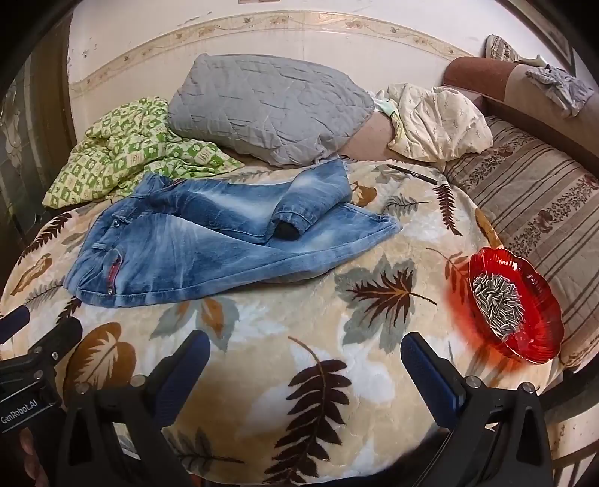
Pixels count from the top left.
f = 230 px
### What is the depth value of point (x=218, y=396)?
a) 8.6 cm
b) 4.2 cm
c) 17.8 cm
c) 17.8 cm

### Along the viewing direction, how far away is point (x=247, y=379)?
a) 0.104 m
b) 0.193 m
b) 0.193 m

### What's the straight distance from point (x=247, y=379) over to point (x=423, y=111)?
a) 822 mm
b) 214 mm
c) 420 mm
a) 822 mm

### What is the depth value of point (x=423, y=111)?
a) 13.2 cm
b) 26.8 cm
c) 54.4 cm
c) 54.4 cm

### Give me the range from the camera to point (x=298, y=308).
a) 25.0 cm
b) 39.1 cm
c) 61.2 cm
a) 25.0 cm

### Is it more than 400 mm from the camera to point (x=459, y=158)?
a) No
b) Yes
b) Yes

